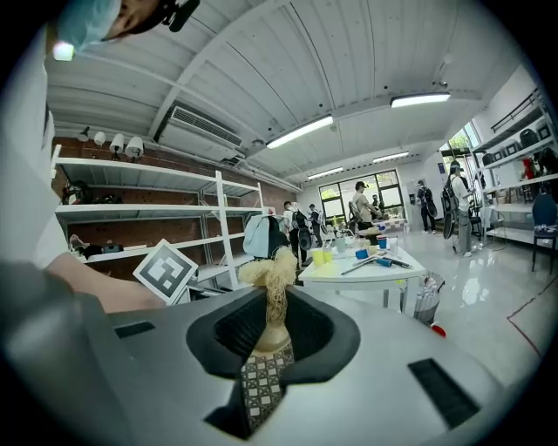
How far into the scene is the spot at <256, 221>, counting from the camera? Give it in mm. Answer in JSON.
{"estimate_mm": 1169}
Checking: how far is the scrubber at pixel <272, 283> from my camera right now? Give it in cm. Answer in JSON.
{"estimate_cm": 9.9}
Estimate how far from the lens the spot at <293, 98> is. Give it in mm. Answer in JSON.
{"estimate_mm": 1587}
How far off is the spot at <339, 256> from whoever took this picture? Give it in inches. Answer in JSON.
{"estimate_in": 32.4}
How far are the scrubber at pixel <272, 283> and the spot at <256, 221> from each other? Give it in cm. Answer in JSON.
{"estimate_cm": 108.6}
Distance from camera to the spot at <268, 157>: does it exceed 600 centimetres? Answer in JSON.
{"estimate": false}
